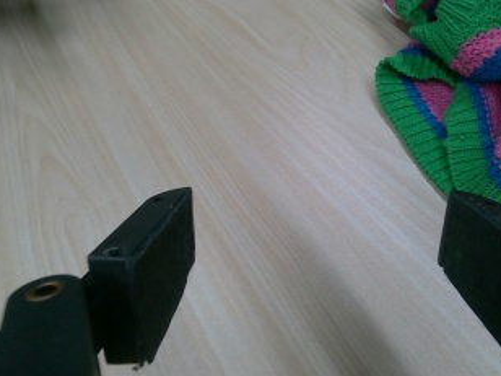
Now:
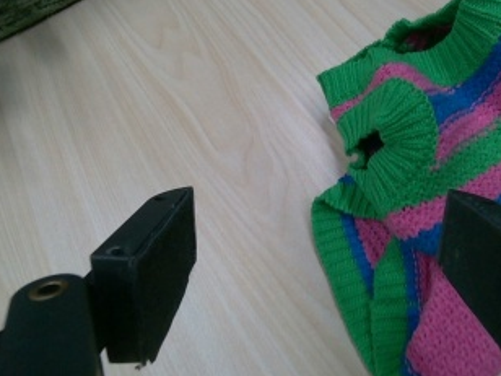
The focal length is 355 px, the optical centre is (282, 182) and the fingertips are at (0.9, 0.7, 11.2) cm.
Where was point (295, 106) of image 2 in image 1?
[344, 10]
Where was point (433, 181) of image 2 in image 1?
out of view
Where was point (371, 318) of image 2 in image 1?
[447, 152]
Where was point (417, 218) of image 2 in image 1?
[491, 42]
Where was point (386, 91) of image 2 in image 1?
out of view
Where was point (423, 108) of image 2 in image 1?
out of view
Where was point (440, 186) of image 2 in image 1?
out of view
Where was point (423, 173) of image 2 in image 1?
out of view
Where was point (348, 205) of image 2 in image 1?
[410, 69]
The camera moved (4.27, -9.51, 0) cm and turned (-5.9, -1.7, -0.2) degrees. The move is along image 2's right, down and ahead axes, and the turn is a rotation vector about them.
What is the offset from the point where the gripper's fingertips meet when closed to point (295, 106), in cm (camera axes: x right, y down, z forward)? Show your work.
Same point in image 1: (344, 10)
Lens distortion: small
Corrected for the turn = (344, 10) rotated by (5.9, 1.7, 0.2) degrees = (360, -39)
Shift in y = -39 − 106 = -145 px
Pixels from centre = -39 − 182 = -221 px
Depth = (focal length × move down − pixels from centre × move ahead) ÷ shift = (355 × (-9.51) − (-221) × 0) ÷ (-145) = (-3376.05 − 0) ÷ (-145) = -3376.05 ÷ (-145) = 23.3 cm
Right of the camera = (x − centre x) × depth ÷ focal length = (295 − 282) × 23.3 ÷ 355 = 0.9 cm
Down from the camera = (y − centre y) × depth ÷ focal length = (106 − 182) × 23.3 ÷ 355 = -5.0 cm
Offset = (right, down, depth) − fingertips = (0.9, -5.0, 23.3) − (0.9, 0.7, 11.2) = (0.0, -5.7, 12.1) cm
Would closing now pinch that exact spot? no
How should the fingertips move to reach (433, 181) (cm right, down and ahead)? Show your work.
Same point in image 1: out of view, so can't triangulate
Depth ≈ 15.5 cm
Right of the camera = (x − centre x) × depth ÷ focal length = (433 − 282) × 15.5 ÷ 355 = 6.6 cm
Down from the camera = (y − centre y) × depth ÷ focal length = (181 − 182) × 15.5 ÷ 355 = 0.0 cm
Offset = (right, down, depth) − fingertips = (6.6, 0.0, 15.5) − (0.9, 0.7, 11.2) = (5.7, -0.7, 4.3) cm
Would closing now pinch that exact spot? no
